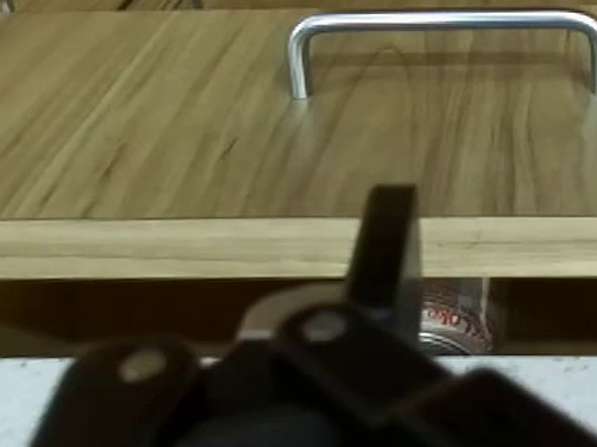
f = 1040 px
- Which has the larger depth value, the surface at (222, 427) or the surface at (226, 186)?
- The surface at (226, 186).
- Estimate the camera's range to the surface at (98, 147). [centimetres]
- About 33.7 centimetres.
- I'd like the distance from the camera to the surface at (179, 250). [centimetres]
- About 30.0 centimetres.
